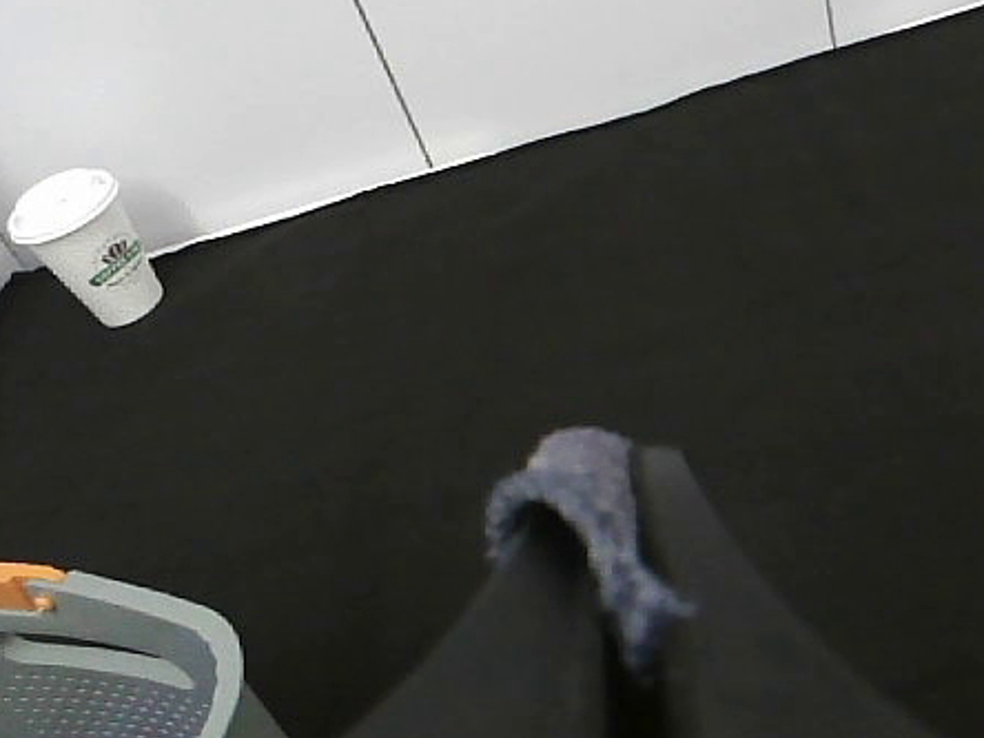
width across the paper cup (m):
0.076
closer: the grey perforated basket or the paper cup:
grey perforated basket
